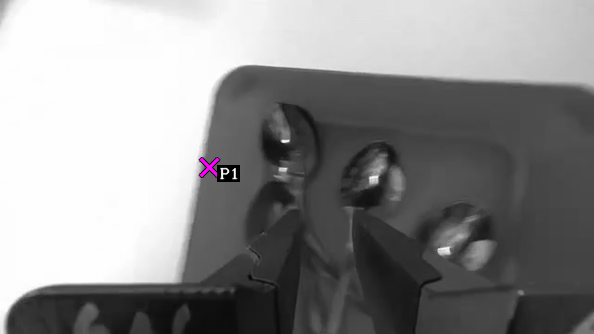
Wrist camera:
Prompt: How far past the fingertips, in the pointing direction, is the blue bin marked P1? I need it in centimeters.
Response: 6.5 centimetres

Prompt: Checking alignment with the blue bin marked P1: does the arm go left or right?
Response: left

